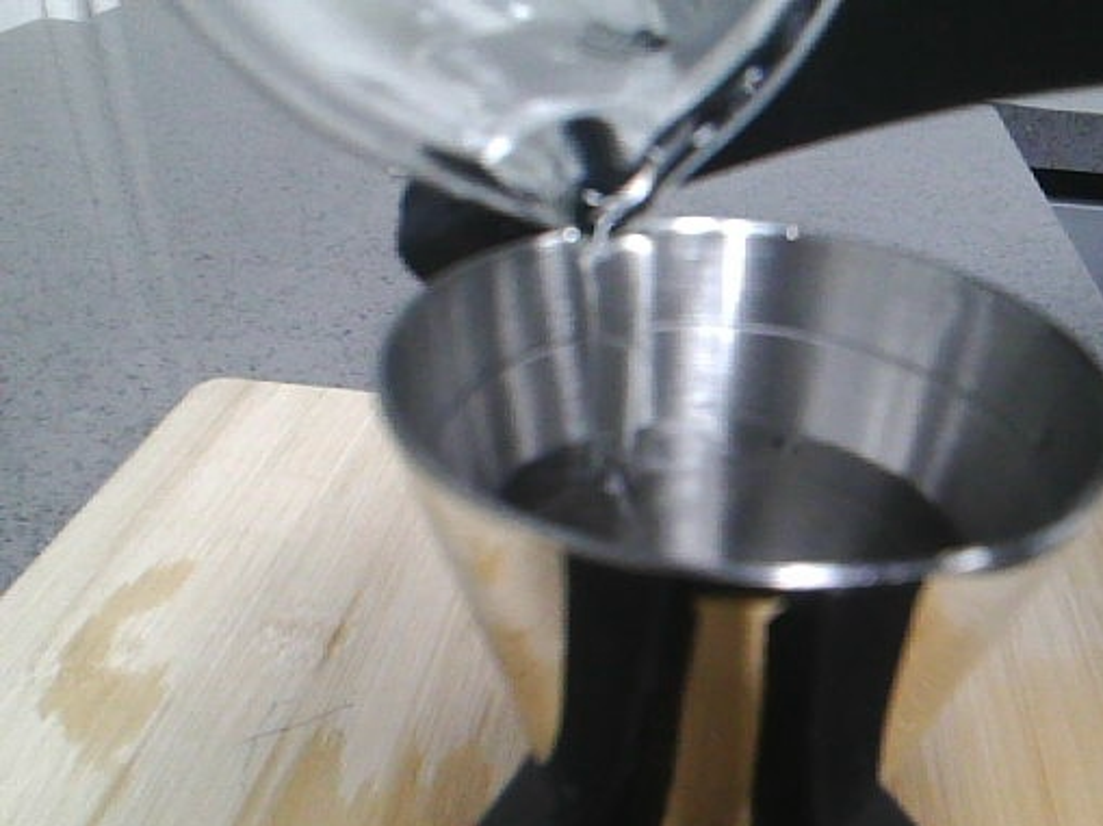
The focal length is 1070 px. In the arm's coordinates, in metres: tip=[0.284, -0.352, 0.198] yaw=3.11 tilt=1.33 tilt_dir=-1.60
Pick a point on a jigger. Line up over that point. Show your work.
Jigger: at (748, 510)
Spot straight below the gripper: (690, 780)
Error right in the picture ≈ 0.004 m
Error up in the picture ≈ -0.002 m
Picture right, in the arm's axes = (cos(yaw), sin(yaw)) = (cos(3.11), sin(3.11)) = (-1.000, 0.032)
Picture up, in the arm's axes = (-sin(yaw), cos(yaw)) = (-0.032, -1.000)
Move = error right × picture right + error up × picture up = 0.004 × (-1.000, 0.032) + (-0.002) × (-0.032, -1.000) = (-0.004, 0.002) m
Target = tip + move = (0.284, -0.352) + (-0.004, 0.002) = (0.280, -0.350) m
Length of the move = √((-0.004)² + 0.002²) = 0.004 m
Already lined up (within 0.02 m)? 0.004 < 0.02, so yes
